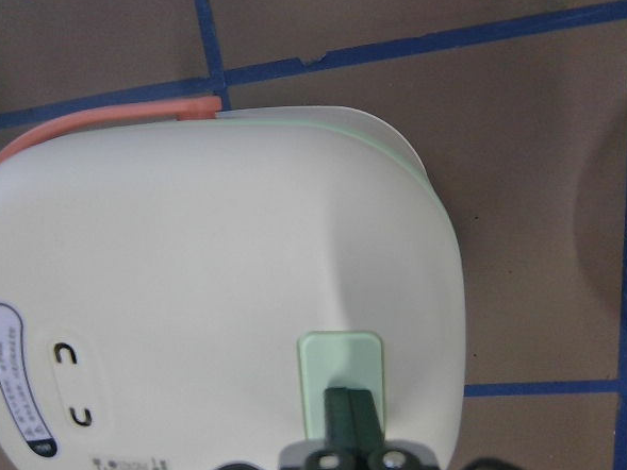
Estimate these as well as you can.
> In this picture, how far from the camera is the pale green button @ x=337, y=359?
a: 5.0 cm
b: 2.9 cm
c: 8.7 cm
d: 15.0 cm
d
> need distance pixel x=273, y=4 to pixel x=549, y=31
a: 3.3 cm
b: 7.2 cm
c: 15.8 cm
d: 34.8 cm
c
> Estimate depth: pixel x=116, y=418.
a: 10.2 cm
b: 17.1 cm
c: 6.1 cm
b
> Does pixel x=43, y=356 appear deeper in the image than pixel x=549, y=31?
a: No
b: Yes
a
> i need the depth for pixel x=557, y=442
a: 66.3 cm
b: 35.5 cm
b
> Distance to pixel x=273, y=4 exceeds distance to pixel x=160, y=463 by how much?
a: 5.5 cm
b: 11.8 cm
c: 8.0 cm
b
> how far away is pixel x=160, y=463 from the pale green button @ x=337, y=359
a: 13.4 cm
b: 7.9 cm
c: 22.9 cm
b
> Depth estimate for pixel x=498, y=128, please.
a: 279.2 cm
b: 29.3 cm
c: 62.2 cm
d: 131.8 cm
b
